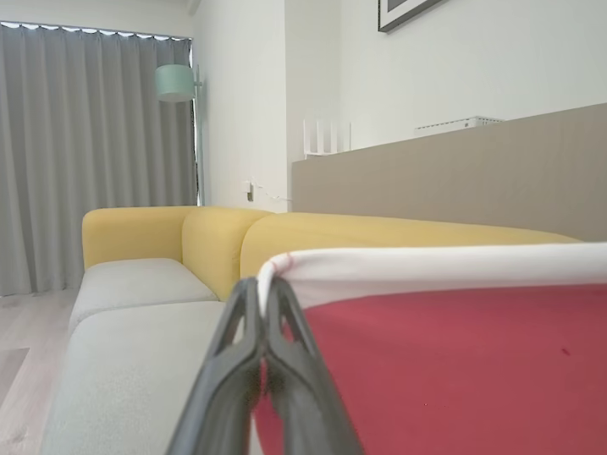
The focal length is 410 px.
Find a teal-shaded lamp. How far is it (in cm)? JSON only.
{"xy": [174, 77], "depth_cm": 297.8}
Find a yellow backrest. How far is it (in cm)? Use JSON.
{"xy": [283, 233], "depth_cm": 125.3}
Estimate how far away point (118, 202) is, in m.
3.501
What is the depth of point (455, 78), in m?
1.278
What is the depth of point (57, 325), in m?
2.468
